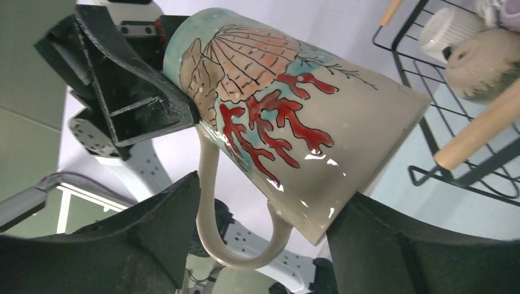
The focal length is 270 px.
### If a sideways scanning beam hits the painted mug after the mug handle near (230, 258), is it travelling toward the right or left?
right

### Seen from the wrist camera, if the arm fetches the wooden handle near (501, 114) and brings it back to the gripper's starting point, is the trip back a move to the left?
yes

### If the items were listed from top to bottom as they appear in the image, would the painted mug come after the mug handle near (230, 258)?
no

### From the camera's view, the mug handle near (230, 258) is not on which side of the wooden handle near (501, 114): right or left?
right

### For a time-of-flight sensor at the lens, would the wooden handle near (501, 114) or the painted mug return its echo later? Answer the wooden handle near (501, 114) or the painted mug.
the wooden handle

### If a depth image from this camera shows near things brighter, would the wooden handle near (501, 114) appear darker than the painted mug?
yes

